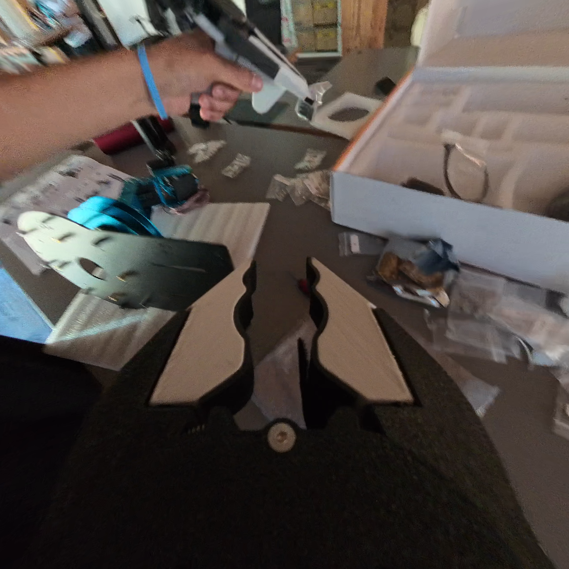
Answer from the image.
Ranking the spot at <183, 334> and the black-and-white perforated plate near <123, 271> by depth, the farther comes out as the black-and-white perforated plate near <123, 271>.
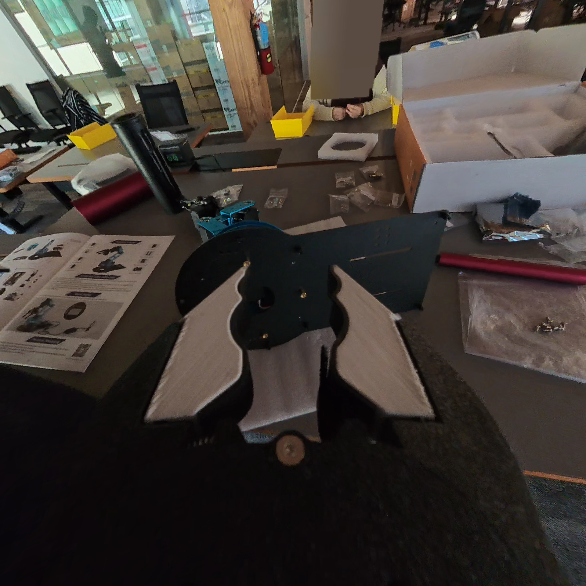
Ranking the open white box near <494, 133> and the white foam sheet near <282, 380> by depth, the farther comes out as the open white box.
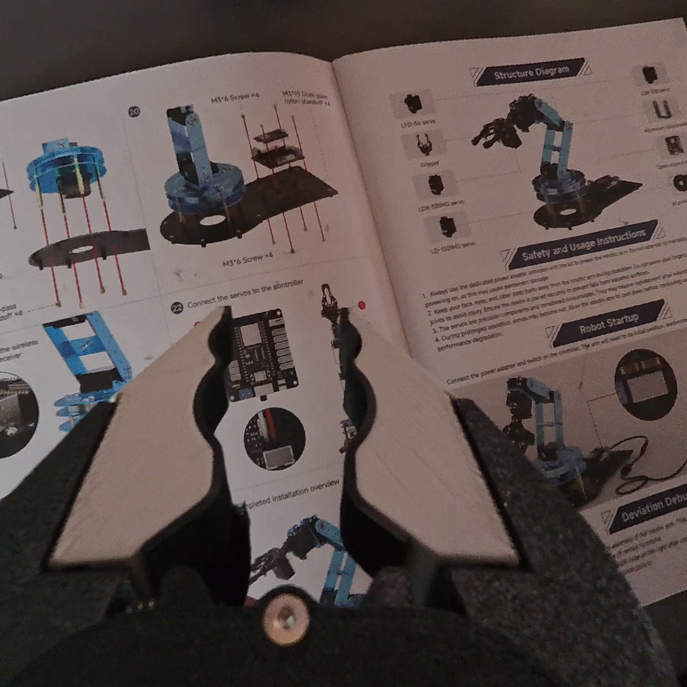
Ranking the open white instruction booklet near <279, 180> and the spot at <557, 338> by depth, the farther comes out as the spot at <557, 338>.
